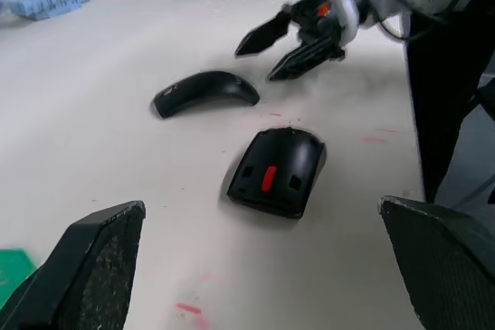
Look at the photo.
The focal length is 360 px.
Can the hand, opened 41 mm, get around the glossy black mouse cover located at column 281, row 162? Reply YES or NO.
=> NO
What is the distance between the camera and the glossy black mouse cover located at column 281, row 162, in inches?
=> 10.3 in
